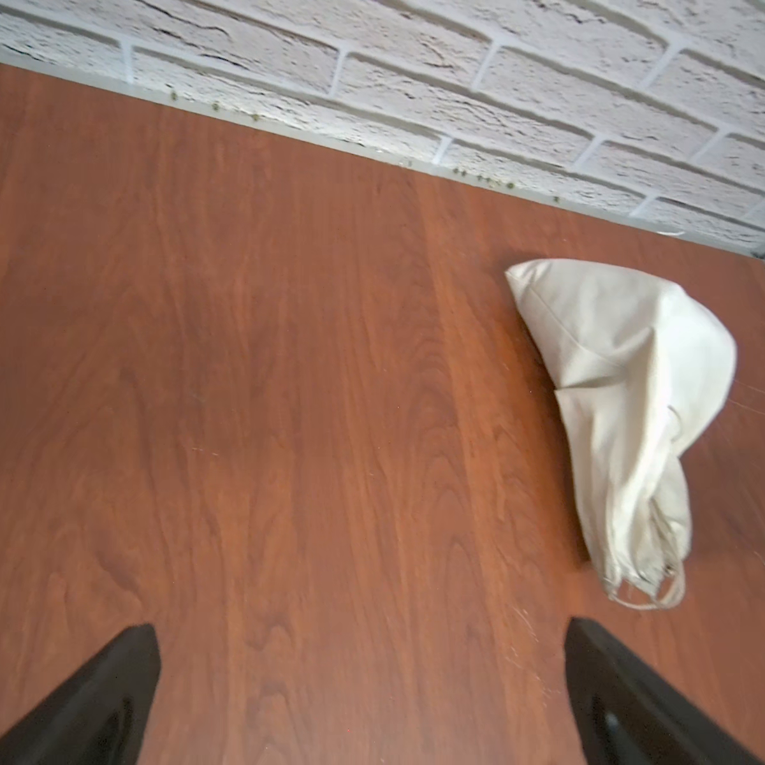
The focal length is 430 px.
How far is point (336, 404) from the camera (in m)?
0.327
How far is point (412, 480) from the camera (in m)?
0.325
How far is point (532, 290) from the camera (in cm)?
39.0
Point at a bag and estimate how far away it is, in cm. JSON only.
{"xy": [638, 352], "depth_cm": 32.3}
